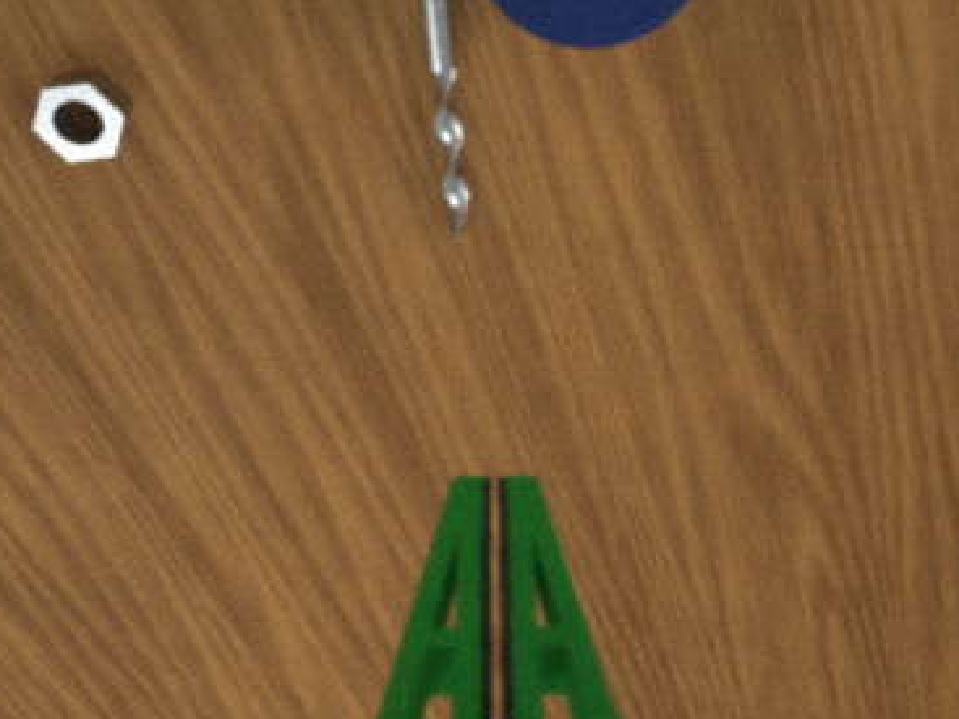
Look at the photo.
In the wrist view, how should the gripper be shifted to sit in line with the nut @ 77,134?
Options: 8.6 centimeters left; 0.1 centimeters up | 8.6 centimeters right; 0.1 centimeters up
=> 8.6 centimeters left; 0.1 centimeters up
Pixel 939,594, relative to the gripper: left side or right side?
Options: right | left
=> right
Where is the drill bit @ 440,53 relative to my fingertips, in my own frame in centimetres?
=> 1.0 centimeters left; 1.9 centimeters up; 11.6 centimeters forward
